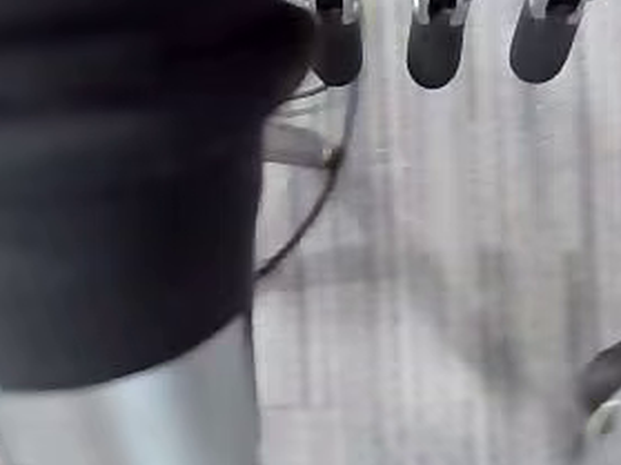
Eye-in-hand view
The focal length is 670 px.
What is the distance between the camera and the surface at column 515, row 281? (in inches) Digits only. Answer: 22.5
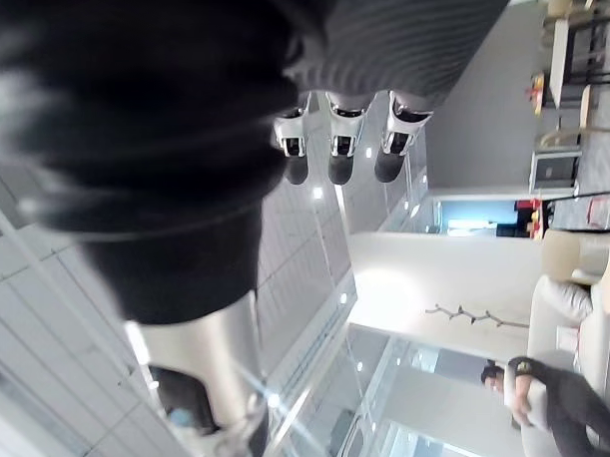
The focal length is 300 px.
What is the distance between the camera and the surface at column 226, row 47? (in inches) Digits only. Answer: 1.9
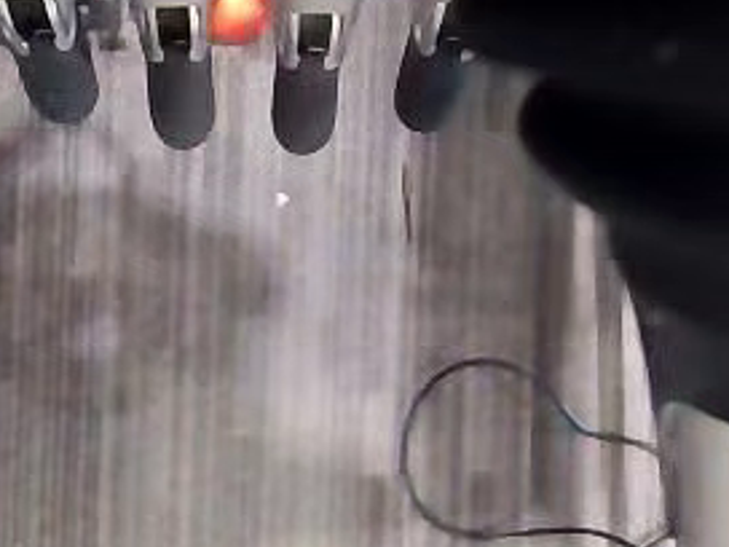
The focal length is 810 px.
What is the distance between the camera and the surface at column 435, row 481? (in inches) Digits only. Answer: 27.9
